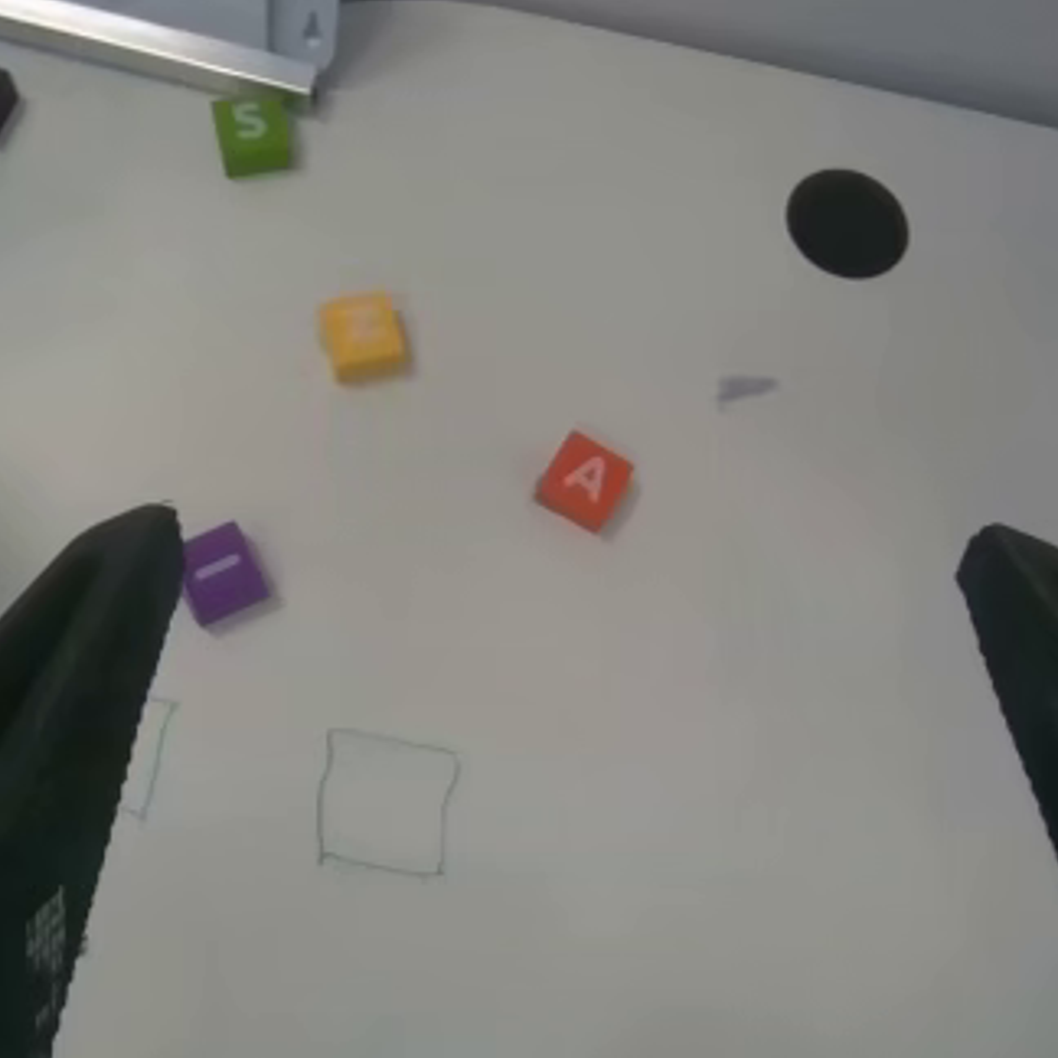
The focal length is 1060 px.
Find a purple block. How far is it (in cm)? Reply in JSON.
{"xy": [223, 579], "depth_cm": 40.0}
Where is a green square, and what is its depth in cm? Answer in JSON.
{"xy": [253, 125], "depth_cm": 45.4}
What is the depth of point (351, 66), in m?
0.487
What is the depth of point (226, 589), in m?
0.400
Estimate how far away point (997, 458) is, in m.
0.470
